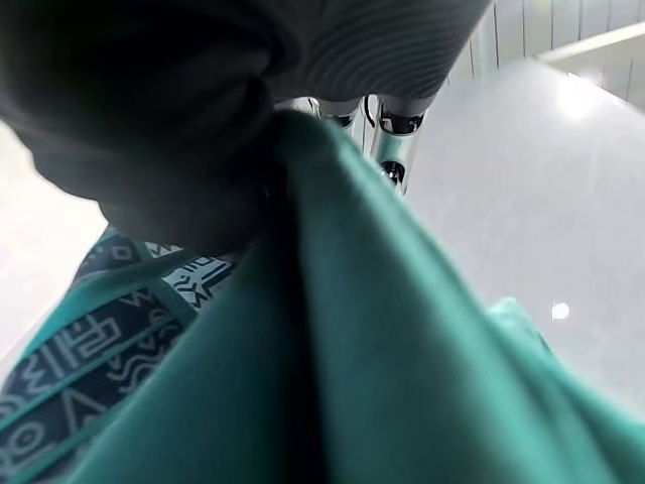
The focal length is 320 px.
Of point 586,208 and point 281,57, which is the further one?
point 586,208

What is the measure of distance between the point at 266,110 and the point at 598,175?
0.624m

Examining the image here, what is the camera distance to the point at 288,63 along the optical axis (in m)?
0.065

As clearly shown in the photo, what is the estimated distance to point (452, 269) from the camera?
0.217 ft

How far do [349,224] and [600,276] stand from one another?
19.35 inches

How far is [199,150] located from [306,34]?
30 millimetres

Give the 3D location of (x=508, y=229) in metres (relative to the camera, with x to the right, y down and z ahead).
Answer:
(0.303, -0.041, 0.484)

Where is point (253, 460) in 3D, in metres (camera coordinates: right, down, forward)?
(-0.008, 0.029, 0.046)

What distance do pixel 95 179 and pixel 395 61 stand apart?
0.068 meters

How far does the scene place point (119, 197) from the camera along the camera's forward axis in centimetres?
6.7

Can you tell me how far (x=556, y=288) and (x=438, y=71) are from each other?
17.58 inches

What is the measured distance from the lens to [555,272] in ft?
1.385

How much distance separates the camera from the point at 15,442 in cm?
7.3

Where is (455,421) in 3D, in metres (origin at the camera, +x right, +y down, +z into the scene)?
(0.021, 0.023, 0.045)

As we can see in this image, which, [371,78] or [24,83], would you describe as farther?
[371,78]

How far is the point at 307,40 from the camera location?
0.062 metres

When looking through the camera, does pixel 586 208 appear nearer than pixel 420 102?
No

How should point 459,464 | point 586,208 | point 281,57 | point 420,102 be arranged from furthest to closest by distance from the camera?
point 586,208, point 420,102, point 281,57, point 459,464

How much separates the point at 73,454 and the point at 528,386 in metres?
0.093

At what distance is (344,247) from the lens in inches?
2.47

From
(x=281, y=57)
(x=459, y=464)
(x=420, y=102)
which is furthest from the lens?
(x=420, y=102)

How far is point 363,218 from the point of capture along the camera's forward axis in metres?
0.065

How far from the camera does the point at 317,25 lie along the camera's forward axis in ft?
0.197
